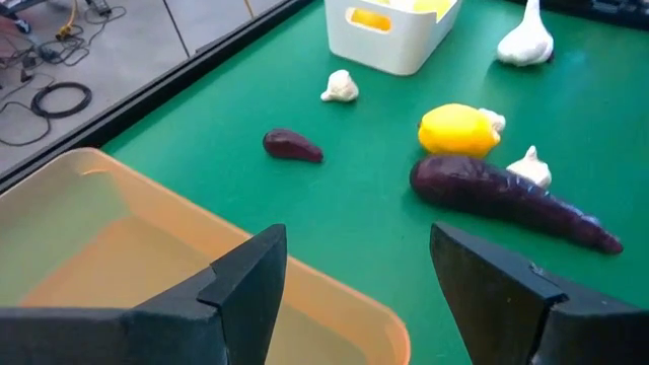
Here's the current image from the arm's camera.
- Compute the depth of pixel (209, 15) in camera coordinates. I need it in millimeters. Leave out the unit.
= 2724
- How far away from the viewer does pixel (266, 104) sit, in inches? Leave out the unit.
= 15.0
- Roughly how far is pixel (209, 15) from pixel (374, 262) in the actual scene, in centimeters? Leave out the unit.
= 305.5
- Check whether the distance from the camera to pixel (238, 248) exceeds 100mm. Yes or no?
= No
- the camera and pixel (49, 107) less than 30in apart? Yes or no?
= No
